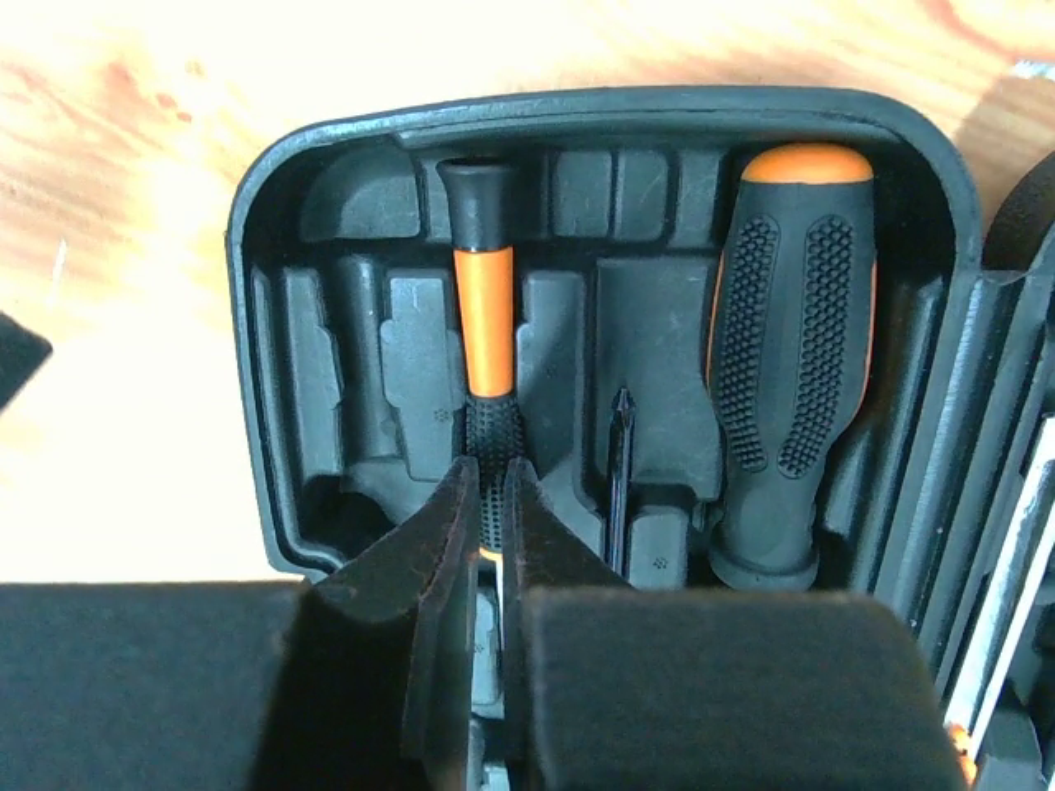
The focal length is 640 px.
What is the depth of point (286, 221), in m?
0.133
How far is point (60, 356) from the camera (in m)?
0.185
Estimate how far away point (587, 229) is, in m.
0.133
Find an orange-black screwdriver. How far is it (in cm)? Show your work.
Position in the image: (788, 346)
Edge pixels: (708, 358), (867, 374)
Span in the image = sqrt((867 - 708)^2 + (374 - 358)^2) = 160 px
Physical span ≈ 3.0 cm
Distance from the camera = focal length * physical span / span in the image = 640 * 3.0 / 160 = 12.0 cm
